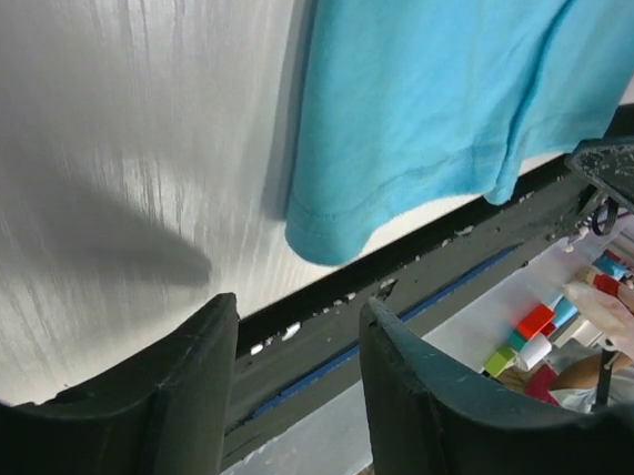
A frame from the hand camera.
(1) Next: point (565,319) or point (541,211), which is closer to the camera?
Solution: point (541,211)
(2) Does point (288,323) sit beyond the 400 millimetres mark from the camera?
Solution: no
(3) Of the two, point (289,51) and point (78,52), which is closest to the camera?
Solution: point (78,52)
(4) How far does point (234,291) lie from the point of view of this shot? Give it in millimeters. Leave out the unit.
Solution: 163
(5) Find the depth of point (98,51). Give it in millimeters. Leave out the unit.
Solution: 81
